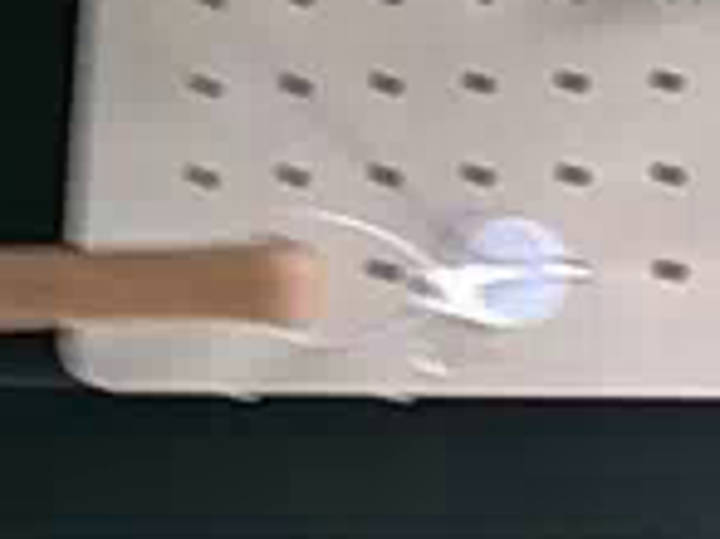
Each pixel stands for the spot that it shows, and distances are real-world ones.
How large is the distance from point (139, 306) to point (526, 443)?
0.174 m

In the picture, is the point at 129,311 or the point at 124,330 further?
the point at 124,330

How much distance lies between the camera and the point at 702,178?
314 mm

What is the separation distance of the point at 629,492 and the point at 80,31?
255 mm

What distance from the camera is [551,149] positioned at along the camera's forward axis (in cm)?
32.2

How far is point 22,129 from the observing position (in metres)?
0.398

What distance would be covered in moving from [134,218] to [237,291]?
0.378 ft

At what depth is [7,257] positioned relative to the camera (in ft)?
0.837

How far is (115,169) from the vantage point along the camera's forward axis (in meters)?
0.345

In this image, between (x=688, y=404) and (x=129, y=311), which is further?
(x=688, y=404)

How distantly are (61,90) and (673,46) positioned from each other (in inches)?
8.62

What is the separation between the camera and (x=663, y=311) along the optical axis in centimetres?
31.5

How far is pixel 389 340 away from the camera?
1.075 feet

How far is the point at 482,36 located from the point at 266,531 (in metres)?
0.189

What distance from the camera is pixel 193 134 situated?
34.1 centimetres

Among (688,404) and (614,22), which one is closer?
(614,22)

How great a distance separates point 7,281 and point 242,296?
0.181 ft

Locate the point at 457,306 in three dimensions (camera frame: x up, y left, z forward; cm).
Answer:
(-1.1, -3.0, 32.3)

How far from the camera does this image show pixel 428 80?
329 millimetres

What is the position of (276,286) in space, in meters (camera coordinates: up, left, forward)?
(-0.003, 0.017, 0.236)

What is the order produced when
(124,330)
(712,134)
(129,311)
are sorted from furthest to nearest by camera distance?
(124,330) > (712,134) > (129,311)

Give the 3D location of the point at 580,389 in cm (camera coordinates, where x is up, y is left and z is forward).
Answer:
(-3.6, -6.6, 31.8)

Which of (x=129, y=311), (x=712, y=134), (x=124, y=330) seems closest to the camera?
(x=129, y=311)
